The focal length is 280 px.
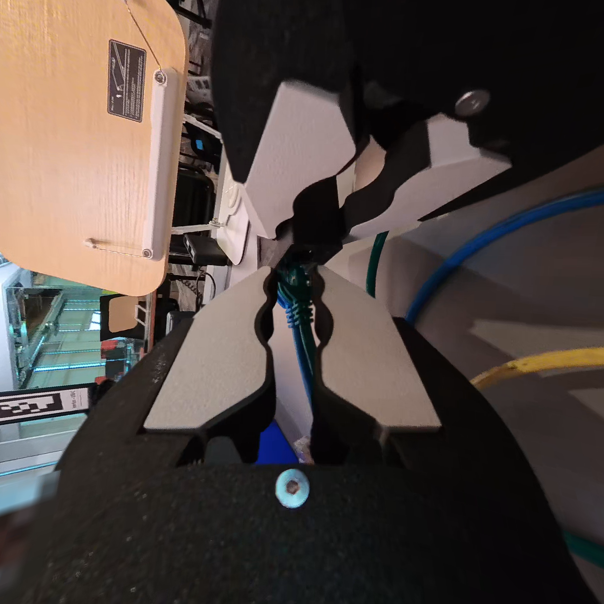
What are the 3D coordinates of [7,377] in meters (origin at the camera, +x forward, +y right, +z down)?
(4.503, -4.727, 1.187)

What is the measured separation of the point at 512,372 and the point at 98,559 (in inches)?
4.95

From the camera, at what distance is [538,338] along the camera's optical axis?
123mm

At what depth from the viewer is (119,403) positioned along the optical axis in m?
0.067

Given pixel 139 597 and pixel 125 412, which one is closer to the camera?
pixel 139 597

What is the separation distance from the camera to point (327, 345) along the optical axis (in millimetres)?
84

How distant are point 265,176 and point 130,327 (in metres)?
3.023

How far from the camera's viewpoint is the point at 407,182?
0.291ft

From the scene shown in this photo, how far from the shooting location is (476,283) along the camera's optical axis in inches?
5.67

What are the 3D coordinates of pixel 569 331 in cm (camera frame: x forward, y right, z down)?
(11.4, 10.6, 1.1)

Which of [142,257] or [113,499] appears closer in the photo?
[113,499]

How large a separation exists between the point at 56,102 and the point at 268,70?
415 millimetres

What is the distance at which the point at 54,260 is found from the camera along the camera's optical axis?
37.8cm

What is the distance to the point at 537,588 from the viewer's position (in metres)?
0.041

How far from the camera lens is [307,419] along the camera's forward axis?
27.8 centimetres

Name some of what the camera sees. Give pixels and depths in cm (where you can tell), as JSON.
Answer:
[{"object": "small black switch", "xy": [316, 226], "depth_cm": 12.3}, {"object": "light wooden board", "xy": [70, 119], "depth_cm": 31.3}, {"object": "blue cord", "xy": [301, 349]}]

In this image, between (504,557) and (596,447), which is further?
(596,447)
